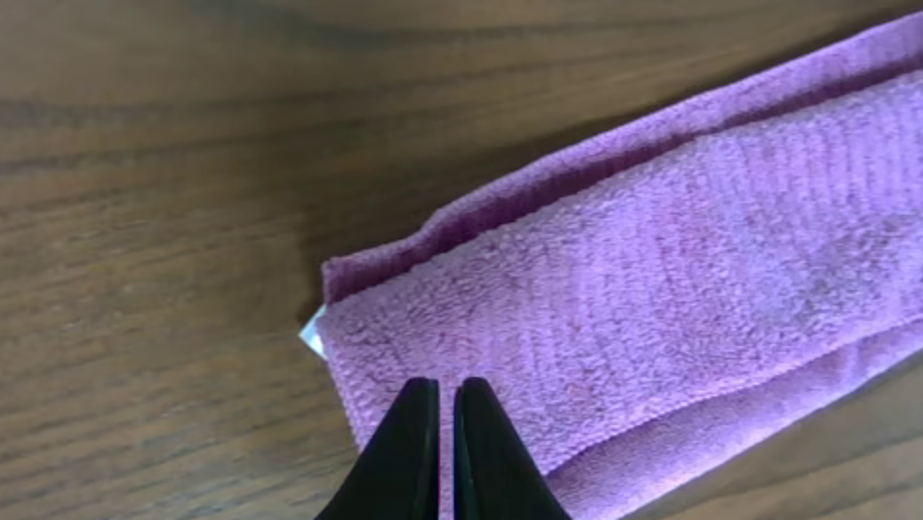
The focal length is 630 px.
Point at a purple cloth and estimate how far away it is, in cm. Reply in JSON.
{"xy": [680, 281], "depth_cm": 19.8}
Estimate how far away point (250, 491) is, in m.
0.18
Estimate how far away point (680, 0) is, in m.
0.24
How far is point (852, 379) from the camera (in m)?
0.21
